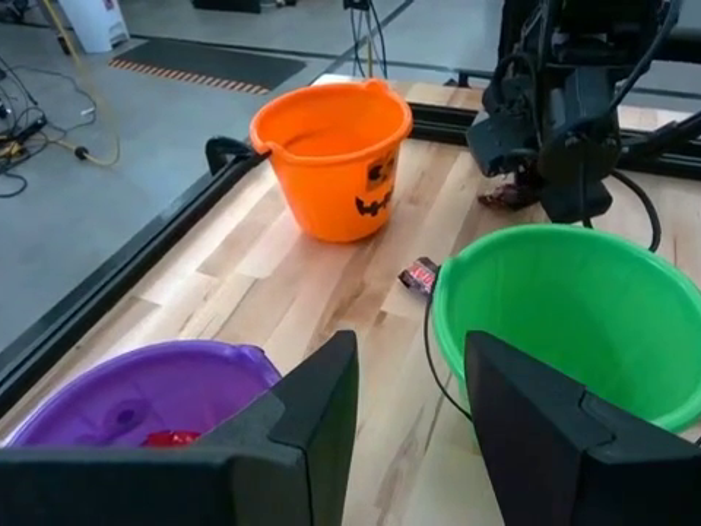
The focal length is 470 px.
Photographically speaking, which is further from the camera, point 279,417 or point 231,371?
point 231,371

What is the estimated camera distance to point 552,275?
354mm

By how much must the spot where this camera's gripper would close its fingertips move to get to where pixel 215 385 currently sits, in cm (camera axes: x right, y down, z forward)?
(-10.1, 5.8, 19.7)

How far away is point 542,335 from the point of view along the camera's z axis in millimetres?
379

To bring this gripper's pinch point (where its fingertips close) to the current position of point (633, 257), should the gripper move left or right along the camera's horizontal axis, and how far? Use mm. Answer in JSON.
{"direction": "right", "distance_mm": 181}

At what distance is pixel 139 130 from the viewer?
2.66m

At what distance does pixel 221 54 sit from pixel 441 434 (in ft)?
11.52

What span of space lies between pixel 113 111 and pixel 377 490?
309.5 cm

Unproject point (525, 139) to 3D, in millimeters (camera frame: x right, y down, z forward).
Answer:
(162, -115, 433)

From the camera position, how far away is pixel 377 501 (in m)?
0.34

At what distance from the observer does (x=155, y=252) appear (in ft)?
1.82

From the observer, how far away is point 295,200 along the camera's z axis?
504mm

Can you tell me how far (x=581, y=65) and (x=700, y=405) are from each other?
0.25 meters

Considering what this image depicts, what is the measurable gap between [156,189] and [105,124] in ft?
2.79

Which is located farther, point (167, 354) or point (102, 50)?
point (102, 50)

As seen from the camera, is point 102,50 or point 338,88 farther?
point 102,50

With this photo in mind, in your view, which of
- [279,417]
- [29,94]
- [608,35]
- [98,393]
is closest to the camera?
[279,417]

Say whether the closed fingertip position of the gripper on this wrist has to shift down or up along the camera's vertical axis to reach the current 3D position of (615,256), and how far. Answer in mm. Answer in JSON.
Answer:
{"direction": "up", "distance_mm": 25}

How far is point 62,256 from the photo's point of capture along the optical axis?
6.385 ft

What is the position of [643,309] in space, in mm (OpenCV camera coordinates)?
(204, 32, 320)

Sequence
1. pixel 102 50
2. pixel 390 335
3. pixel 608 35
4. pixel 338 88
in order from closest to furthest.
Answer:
1. pixel 608 35
2. pixel 390 335
3. pixel 338 88
4. pixel 102 50

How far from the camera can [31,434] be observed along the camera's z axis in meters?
0.27

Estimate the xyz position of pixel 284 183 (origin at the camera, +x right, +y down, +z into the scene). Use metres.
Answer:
(-0.069, -0.082, 0.495)

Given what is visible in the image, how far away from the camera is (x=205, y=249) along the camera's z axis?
0.56 meters

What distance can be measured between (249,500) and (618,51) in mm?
411

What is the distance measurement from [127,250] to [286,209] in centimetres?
19.1

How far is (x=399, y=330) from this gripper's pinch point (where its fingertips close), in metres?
0.35
